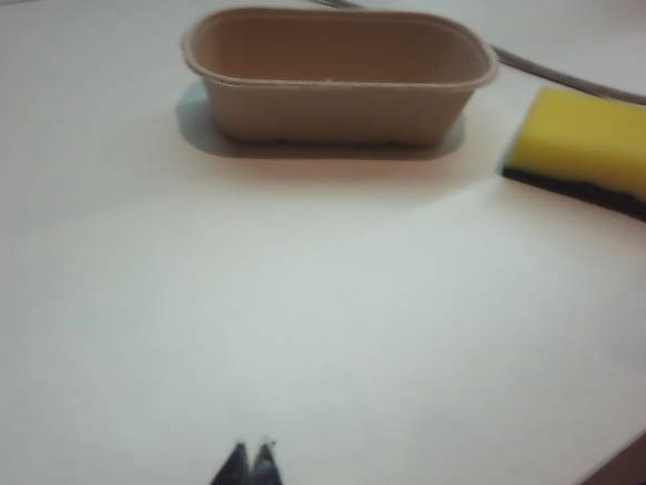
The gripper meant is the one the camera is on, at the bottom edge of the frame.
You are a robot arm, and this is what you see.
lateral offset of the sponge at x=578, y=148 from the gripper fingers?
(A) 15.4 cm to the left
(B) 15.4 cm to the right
B
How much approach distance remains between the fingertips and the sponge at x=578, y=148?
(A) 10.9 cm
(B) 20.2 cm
B
